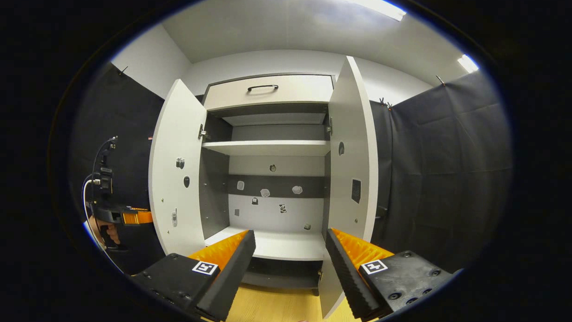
- Estimate how far from the lens the spot at <231, 60> is. I need it in millimeters. Leave out the unit.
= 669
- Hey, which is nearer the camera, the spot at <205, 197> or the spot at <384, 190>?
= spot at <205, 197>
- Does the camera see the spot at <238, 212> at a greater distance than the spot at <376, 73>? True or false?
= false
- For this image, determine the depth of the spot at <300, 155>. I need it in millimeters. Leave out the unit.
= 332
- Distance from camera to the spot at <255, 202>: does it exceed 700 mm? True or false?
= false
- How far from the spot at <376, 73> is the spot at <255, 202>? I need it in millimeters. Leave out the unit.
= 1005
- Next, the distance between the spot at <300, 155> and the spot at <238, 212>. I need it in millimeters. Leave out the unit.
= 218
